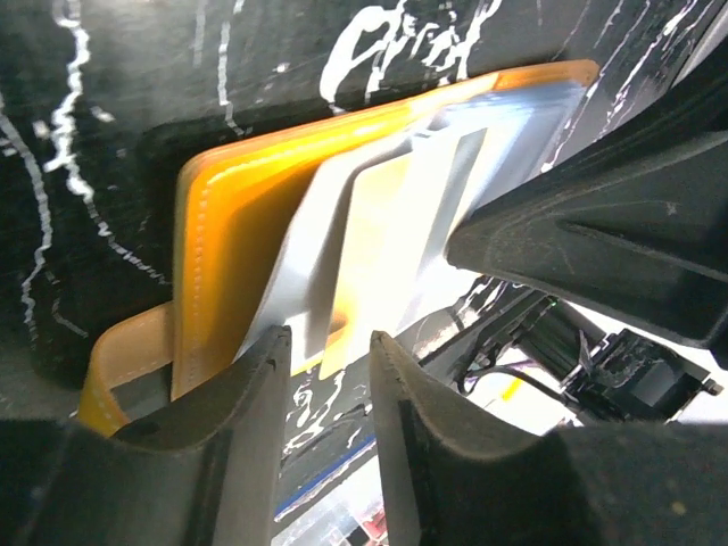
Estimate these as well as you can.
Query: Is it the spot at pixel column 233, row 460 or the spot at pixel column 422, row 132 that's closer to the camera?
Result: The spot at pixel column 233, row 460
Query: Is it the spot at pixel column 725, row 137 or the spot at pixel column 18, row 348 that's closer to the camera?
Result: The spot at pixel column 18, row 348
Query: How far is the spot at pixel column 337, row 180 from where the picture was taken in cm?
Result: 10.9 centimetres
Query: I'd like the distance from the camera to the spot at pixel column 400, row 364. (in cm)
Result: 11.0 centimetres
Query: Estimate the distance between the camera and the spot at pixel column 102, row 358. (in cm)
Result: 9.9 centimetres
